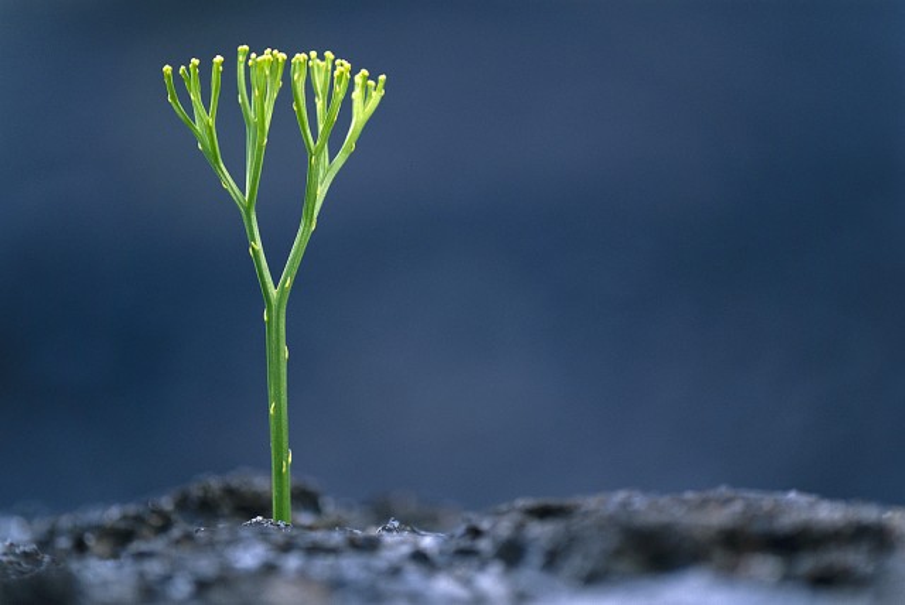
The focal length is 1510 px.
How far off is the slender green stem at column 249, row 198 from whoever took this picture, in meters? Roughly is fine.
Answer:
0.25 m.
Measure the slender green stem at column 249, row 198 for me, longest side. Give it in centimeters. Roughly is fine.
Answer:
8 cm.
